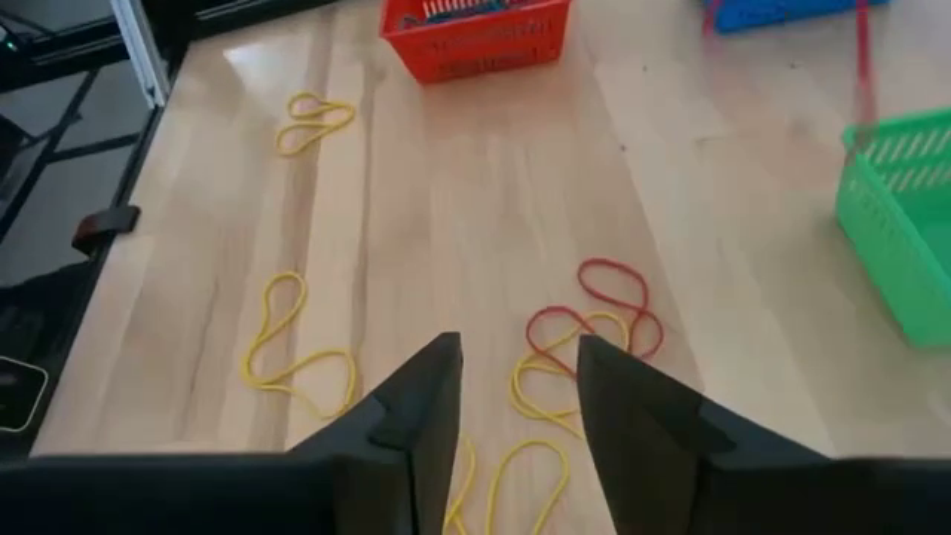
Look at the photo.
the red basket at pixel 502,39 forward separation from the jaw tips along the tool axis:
0.320 meters
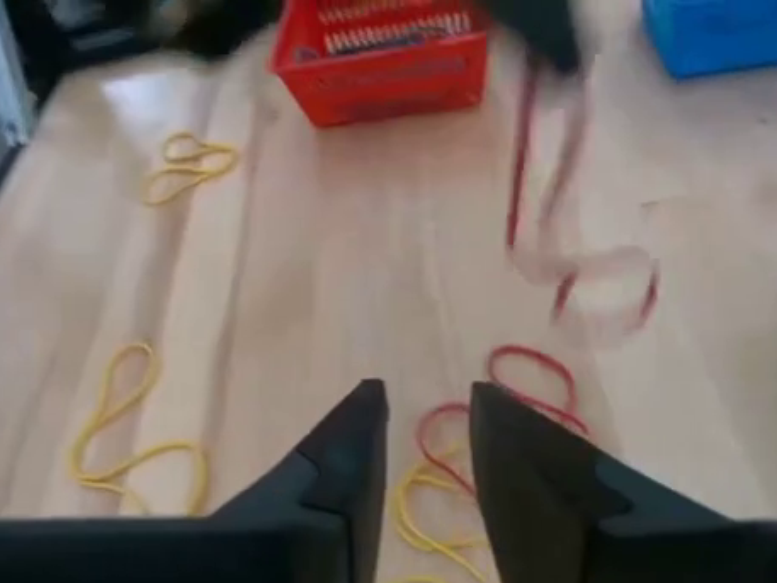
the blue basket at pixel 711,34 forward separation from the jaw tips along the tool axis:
0.269 meters
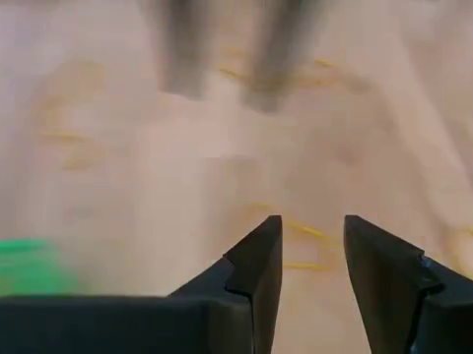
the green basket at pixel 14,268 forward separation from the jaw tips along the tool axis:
0.081 meters
